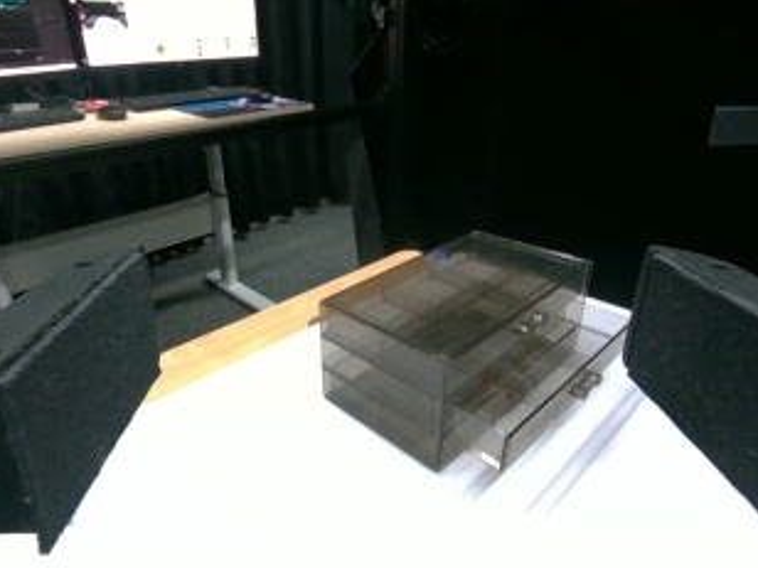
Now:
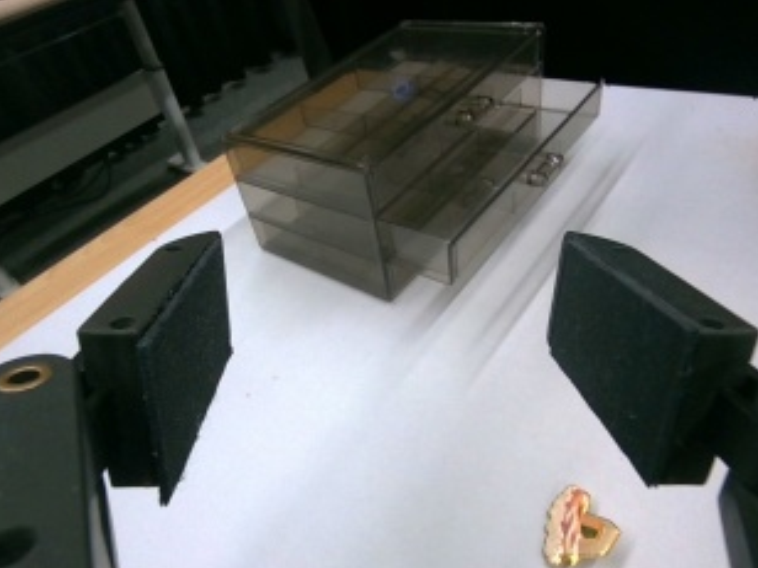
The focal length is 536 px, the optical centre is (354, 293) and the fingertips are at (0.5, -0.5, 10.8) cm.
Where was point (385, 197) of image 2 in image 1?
[454, 384]
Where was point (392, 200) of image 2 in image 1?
[458, 386]
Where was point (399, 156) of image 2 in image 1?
[472, 353]
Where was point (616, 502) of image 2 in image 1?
out of view
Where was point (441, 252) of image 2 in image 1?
[489, 436]
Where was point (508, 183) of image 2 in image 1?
[556, 392]
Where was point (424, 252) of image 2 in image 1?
[473, 431]
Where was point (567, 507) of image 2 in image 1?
out of view
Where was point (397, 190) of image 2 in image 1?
[464, 378]
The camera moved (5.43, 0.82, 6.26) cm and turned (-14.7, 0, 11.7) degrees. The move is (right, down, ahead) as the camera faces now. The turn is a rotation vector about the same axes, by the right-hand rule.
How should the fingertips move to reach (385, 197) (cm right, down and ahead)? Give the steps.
Same point in image 1: (454, 384)
Lens distortion: small
Without the rotation = (454, 384) rotated by (14.7, 0, -11.7) degrees = (456, 224)
Disparity in x = 456 − 385 = 71 px
Pixels from centre = 456 − 354 = 102 px
Depth = (focal length × move right − pixels from centre × move ahead) / disparity = (536 × 5.43 − 102 × 6.26) / 71 = (2910.48 − 638.52) / 71 = 2271.96 / 71 = 32.0 cm
Right of the camera = (x − centre x) × depth / focal length = (385 − 354) × 32.0 / 536 = 1.9 cm
Down from the camera = (y − centre y) × depth / focal length = (197 − 293) × 32.0 / 536 = -5.7 cm
From the fingertips = (right, down, depth) − fingertips = (1.9, -5.7, 32.0) − (0.5, -0.5, 10.8) = (1.4, -5.2, 21.2) cm
Would the fingertips close on that exact spot? no
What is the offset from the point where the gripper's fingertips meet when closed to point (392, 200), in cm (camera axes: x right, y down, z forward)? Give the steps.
Same point in image 1: (458, 386)
Lens distortion: small
Without the rotation = (458, 386) rotated by (14.7, 0, -11.7) degrees = (460, 226)
Disparity in x = 460 − 392 = 68 px
Pixels from centre = 460 − 354 = 106 px
Depth = (focal length × move right − pixels from centre × move ahead) / disparity = (536 × 5.43 − 106 × 6.26) / 68 = (2910.48 − 663.56) / 68 = 2246.92 / 68 = 33.0 cm
Right of the camera = (x − centre x) × depth / focal length = (392 − 354) × 33.0 / 536 = 2.3 cm
Down from the camera = (y − centre y) × depth / focal length = (200 − 293) × 33.0 / 536 = -5.7 cm
From the fingertips = (right, down, depth) − fingertips = (2.3, -5.7, 33.0) − (0.5, -0.5, 10.8) = (1.8, -5.2, 22.2) cm
Would the fingertips close on that exact spot? no
